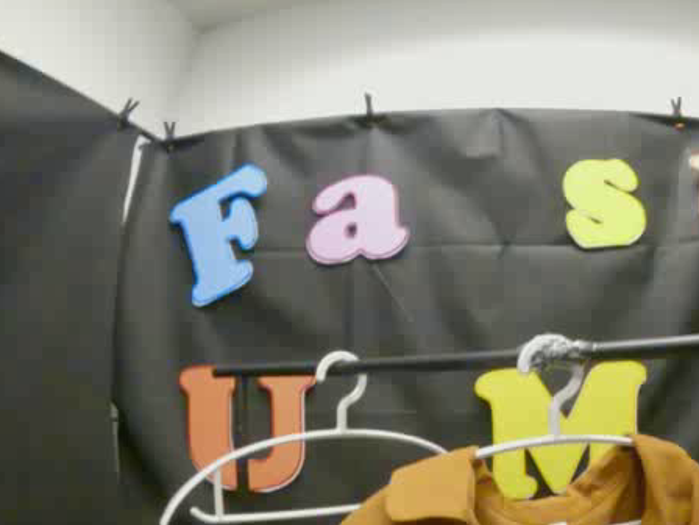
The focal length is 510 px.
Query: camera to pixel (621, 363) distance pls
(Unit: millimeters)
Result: 750 mm
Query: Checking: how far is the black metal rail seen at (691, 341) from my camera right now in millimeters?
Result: 268 mm
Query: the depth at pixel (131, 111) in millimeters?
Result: 1300 mm
